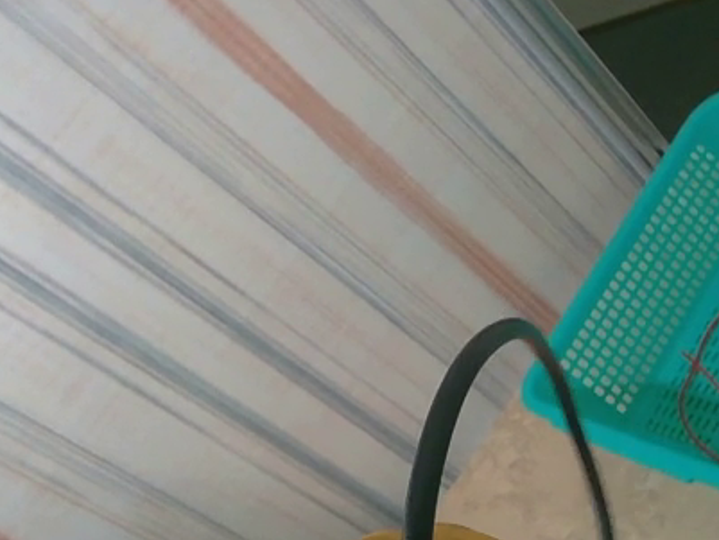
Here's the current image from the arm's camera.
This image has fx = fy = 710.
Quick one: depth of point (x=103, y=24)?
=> 0.663 m
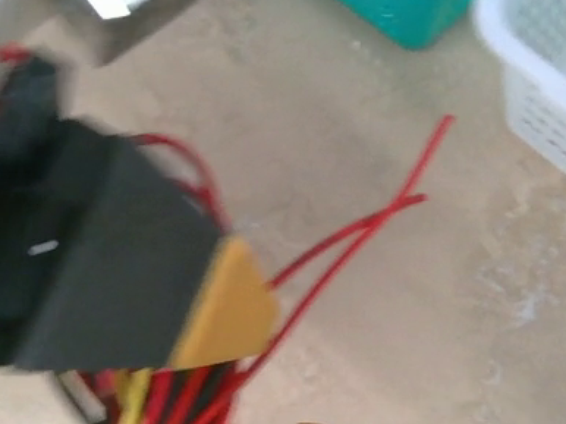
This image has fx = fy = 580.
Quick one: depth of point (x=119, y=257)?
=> 0.133 m
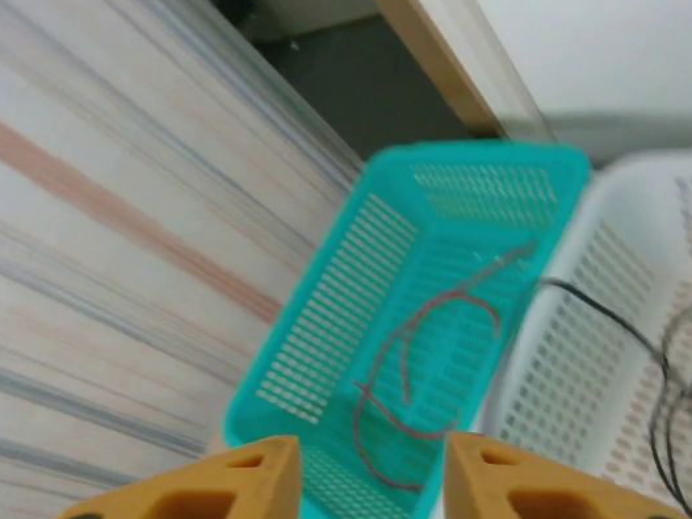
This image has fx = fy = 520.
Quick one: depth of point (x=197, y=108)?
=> 0.666 m
